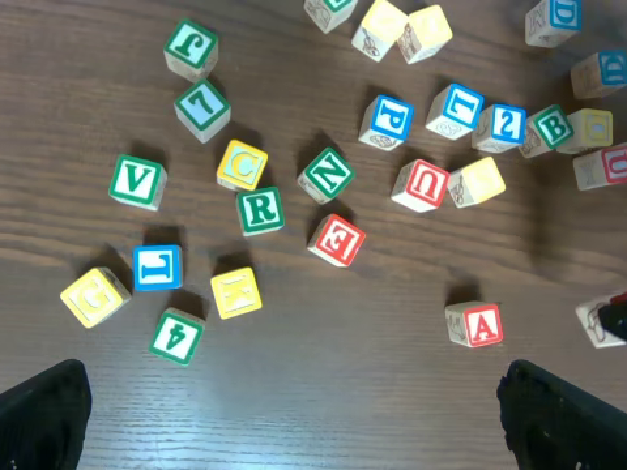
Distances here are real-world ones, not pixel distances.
> Distance of the spot at pixel (136, 35) relative to the spot at pixel (165, 106)? Reply in plain English.
2.4in
> Distance of the spot at pixel (378, 449) relative to the spot at pixel (160, 65)? Reply in plain English.
13.8in
> Distance of the spot at pixel (267, 78) relative to the spot at pixel (11, 78)? Reply in plain English.
7.6in
